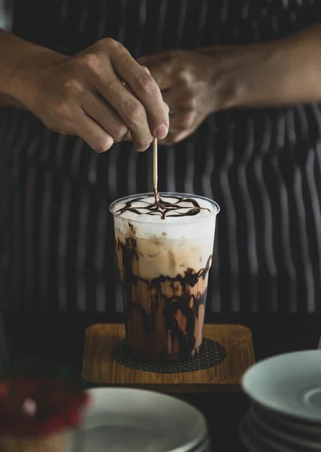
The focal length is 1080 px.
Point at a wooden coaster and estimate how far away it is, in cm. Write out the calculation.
Pixel: (168, 381)
Edges: (83, 361), (254, 361)
Apparent span = 254 − 83 = 171 px
Actual span ≈ 14.3 cm
Distance from the camera = focal length × actual span / apparent span = 1080 × 14.3 / 171 = 90.3 cm
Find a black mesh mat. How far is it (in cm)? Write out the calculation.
Pixel: (192, 364)
Edges: (115, 360), (225, 357)
Apparent span = √((225 − 115)² + (360 − 357)²) = 110 px
Actual span ≈ 9.4 cm
Distance from the camera = focal length × actual span / apparent span = 1080 × 9.4 / 110 = 92.3 cm
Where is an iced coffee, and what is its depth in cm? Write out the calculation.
Pixel: (165, 270)
Edges: (165, 193), (165, 359)
Apparent span = 359 − 193 = 166 px
Actual span ≈ 14.1 cm
Distance from the camera = focal length × actual span / apparent span = 1080 × 14.1 / 166 = 91.7 cm
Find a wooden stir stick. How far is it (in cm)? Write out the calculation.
Pixel: (155, 168)
Edges: (154, 138), (156, 202)
Apparent span = √((156 − 154)² + (202 − 138)²) = 64 px
Actual span ≈ 5.5 cm
Distance from the camera = focal length × actual span / apparent span = 1080 × 5.5 / 64 = 92.8 cm
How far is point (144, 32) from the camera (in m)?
1.079
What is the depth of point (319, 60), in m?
1.039
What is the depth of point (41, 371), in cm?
68.7
